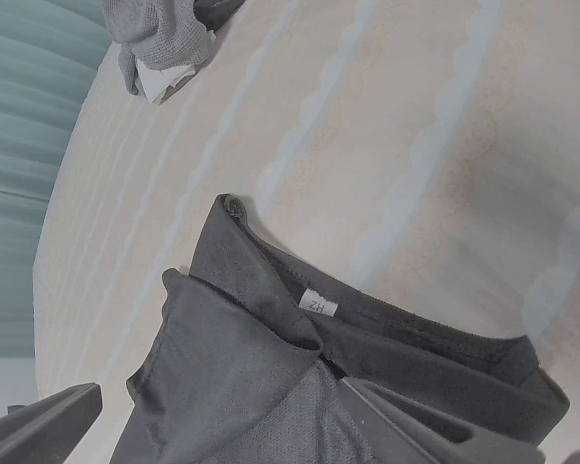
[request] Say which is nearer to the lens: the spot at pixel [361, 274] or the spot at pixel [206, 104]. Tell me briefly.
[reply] The spot at pixel [361, 274], by the look of it.
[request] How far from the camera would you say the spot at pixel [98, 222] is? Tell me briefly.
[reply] Roughly 0.343 metres.
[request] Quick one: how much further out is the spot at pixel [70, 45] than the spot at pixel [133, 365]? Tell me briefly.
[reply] 0.575 metres.
